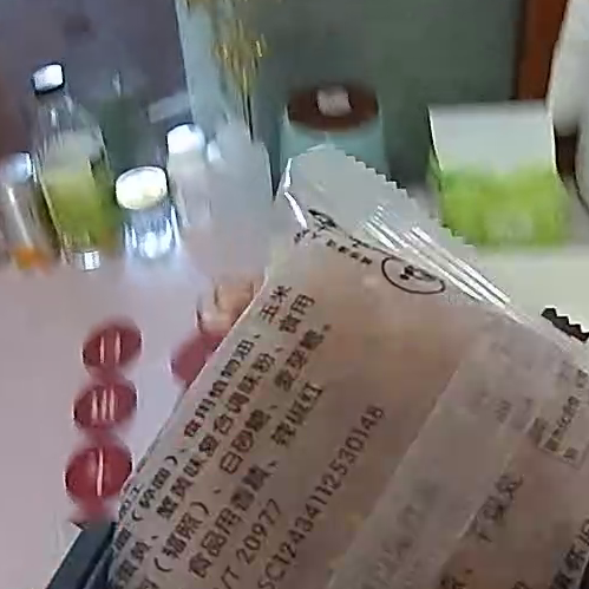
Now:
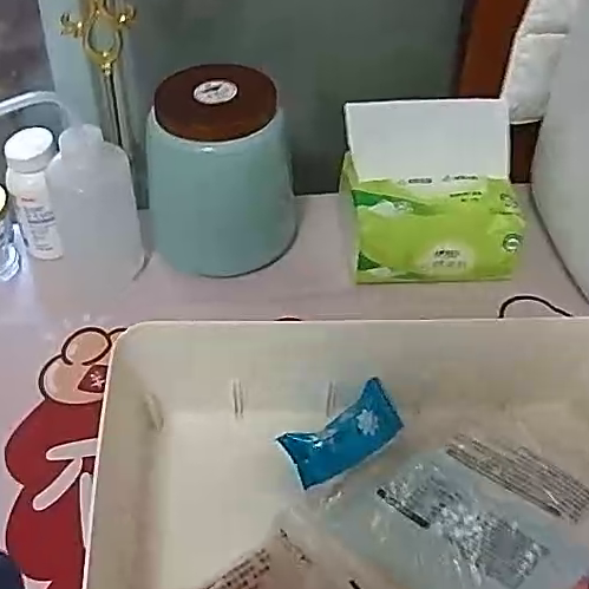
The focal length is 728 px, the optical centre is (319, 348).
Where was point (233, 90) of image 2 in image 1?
[345, 97]
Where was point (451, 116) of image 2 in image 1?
[511, 116]
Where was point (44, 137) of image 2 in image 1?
[197, 134]
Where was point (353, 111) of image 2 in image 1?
[435, 114]
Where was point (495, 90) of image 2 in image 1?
[542, 94]
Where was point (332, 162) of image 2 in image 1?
[420, 155]
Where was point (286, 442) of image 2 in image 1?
hidden
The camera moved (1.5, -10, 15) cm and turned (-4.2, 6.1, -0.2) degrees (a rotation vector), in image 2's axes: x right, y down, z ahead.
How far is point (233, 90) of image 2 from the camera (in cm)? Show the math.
Same point in image 1: (345, 97)
Lens distortion: too large to triangulate
Estimated depth ≈ 48.0 cm
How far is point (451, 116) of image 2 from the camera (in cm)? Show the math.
Same point in image 1: (511, 116)
Lens distortion: too large to triangulate
Estimated depth ≈ 52.4 cm
